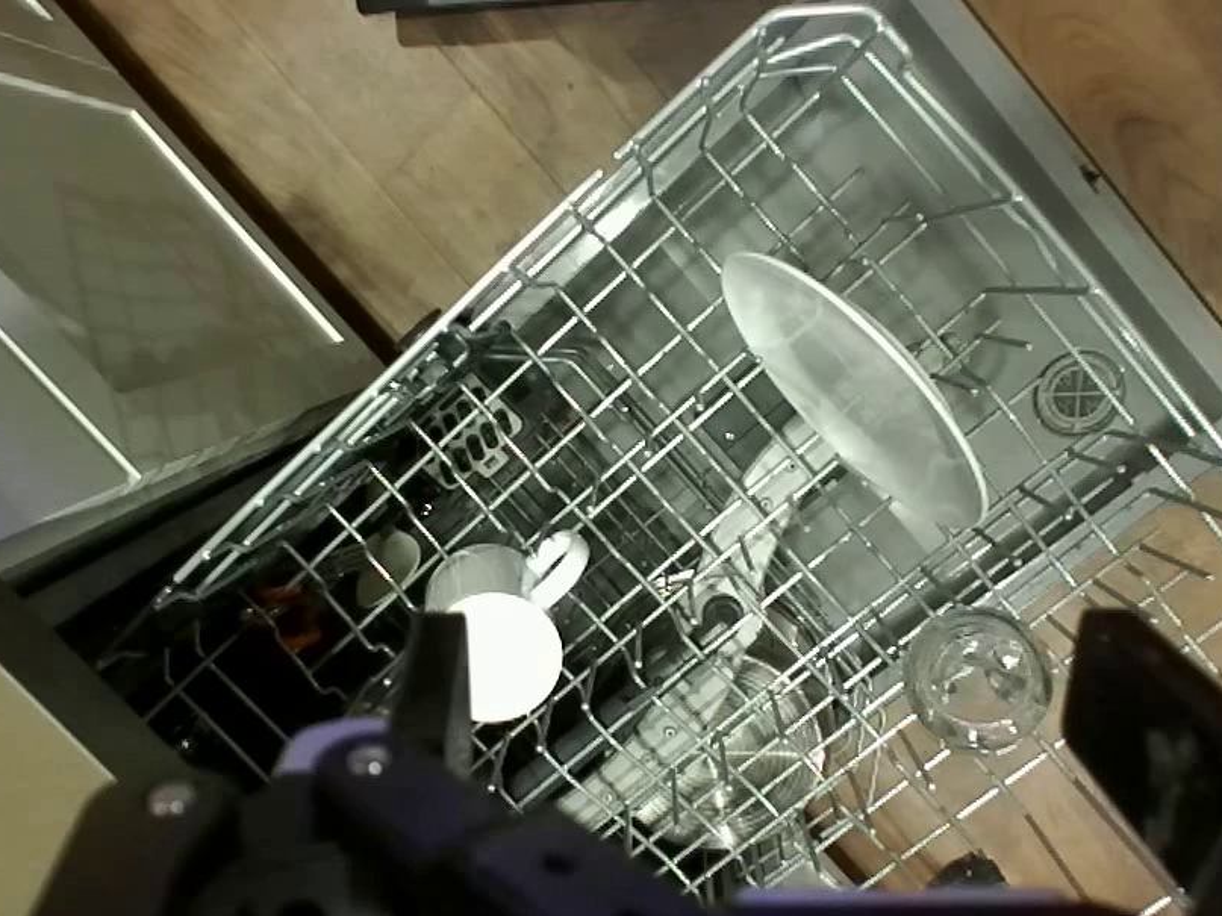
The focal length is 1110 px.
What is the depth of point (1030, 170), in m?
1.055
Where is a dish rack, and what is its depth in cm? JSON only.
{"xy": [579, 411], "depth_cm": 72.1}
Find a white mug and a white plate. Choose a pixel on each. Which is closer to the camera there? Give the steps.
White mug: at (491, 585), depth ≈ 65.9 cm
White plate: at (854, 383), depth ≈ 59.6 cm
Comparison: 59.6 < 65.9
Answer: white plate
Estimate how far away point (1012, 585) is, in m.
0.700
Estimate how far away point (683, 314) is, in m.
0.736
